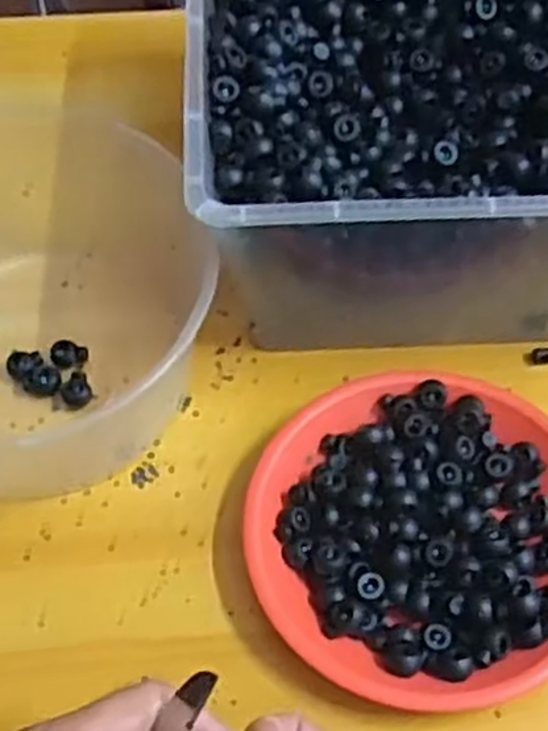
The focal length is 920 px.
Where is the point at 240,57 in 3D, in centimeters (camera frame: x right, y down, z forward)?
(-1.8, -16.7, 53.2)

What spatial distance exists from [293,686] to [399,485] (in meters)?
0.12

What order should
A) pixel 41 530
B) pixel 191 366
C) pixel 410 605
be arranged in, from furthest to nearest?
1. pixel 191 366
2. pixel 41 530
3. pixel 410 605

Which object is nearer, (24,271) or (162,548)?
(162,548)

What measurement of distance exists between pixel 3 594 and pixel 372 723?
0.21 m

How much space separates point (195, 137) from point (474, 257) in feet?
0.53

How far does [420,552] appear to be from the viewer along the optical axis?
0.48 metres

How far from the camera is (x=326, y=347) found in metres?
0.59

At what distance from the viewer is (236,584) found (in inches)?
19.51

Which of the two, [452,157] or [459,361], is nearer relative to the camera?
[452,157]

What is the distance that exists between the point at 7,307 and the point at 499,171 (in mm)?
314

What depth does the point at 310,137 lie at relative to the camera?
511mm

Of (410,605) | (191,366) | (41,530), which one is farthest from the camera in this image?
(191,366)

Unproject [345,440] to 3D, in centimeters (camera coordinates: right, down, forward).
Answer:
(4.1, 4.3, 52.4)

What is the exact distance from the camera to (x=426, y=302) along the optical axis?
55.1 centimetres

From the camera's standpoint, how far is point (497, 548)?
0.48 meters

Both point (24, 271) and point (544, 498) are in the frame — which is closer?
point (544, 498)

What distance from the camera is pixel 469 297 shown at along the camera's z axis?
21.33 inches

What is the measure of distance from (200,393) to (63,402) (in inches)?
3.23

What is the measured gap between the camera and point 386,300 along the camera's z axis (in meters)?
0.55

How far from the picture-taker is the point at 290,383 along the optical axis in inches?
22.42

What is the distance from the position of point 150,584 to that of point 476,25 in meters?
0.38

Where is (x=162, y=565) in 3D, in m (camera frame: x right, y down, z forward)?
(-0.062, 0.111, 0.506)
